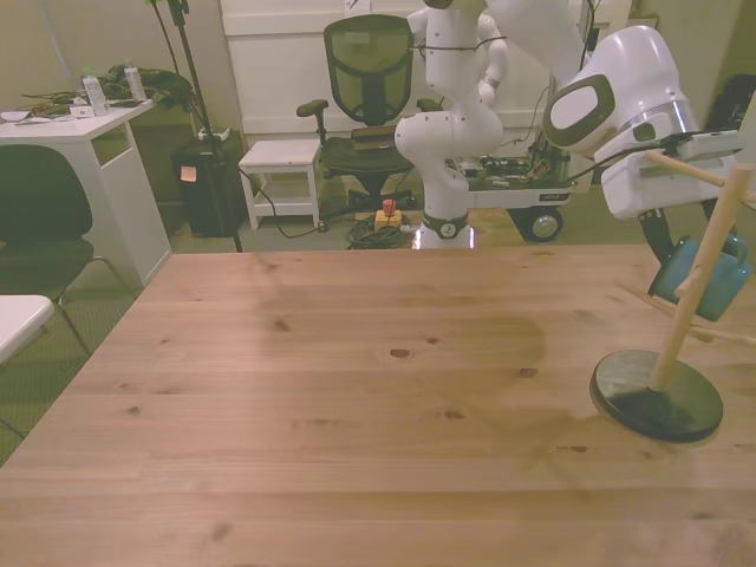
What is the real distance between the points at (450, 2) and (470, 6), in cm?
4.8
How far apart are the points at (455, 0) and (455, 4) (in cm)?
1.0
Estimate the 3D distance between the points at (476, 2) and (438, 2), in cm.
7.6
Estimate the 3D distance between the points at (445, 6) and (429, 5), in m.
0.03
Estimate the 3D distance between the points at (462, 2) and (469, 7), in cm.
2.8
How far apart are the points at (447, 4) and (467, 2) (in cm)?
4.0
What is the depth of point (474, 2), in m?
0.86
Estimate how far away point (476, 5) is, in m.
0.87
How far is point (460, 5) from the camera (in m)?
0.86
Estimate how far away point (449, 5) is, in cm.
85.4
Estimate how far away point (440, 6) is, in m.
0.85
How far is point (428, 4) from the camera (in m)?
0.86
